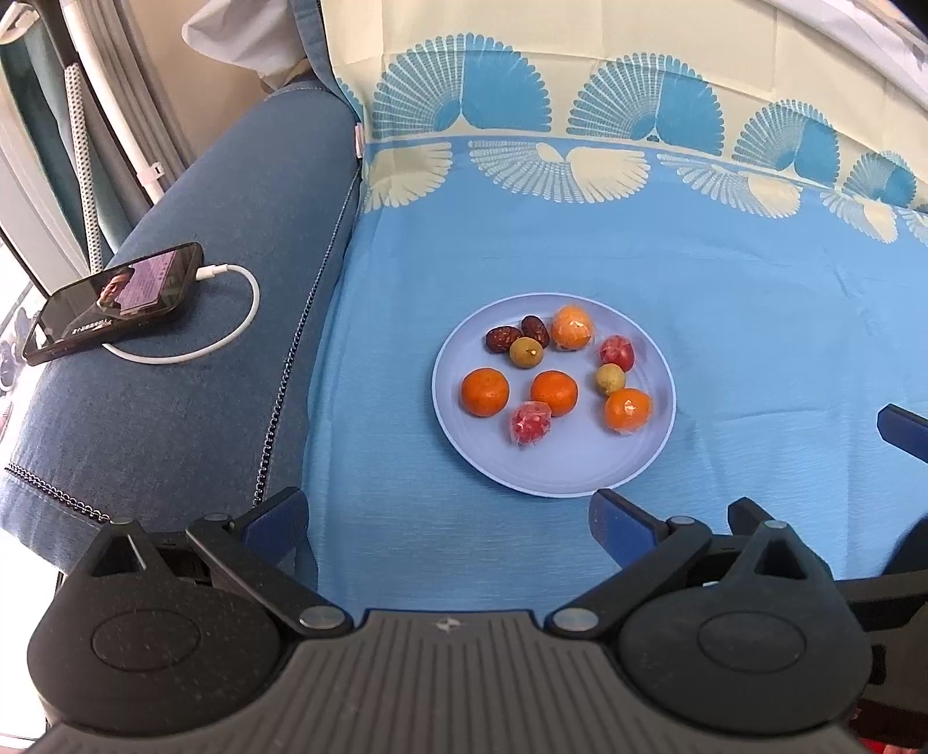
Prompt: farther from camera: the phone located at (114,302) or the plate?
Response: the plate

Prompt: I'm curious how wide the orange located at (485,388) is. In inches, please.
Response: 1.5 inches

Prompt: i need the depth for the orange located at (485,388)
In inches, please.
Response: 13.1 inches

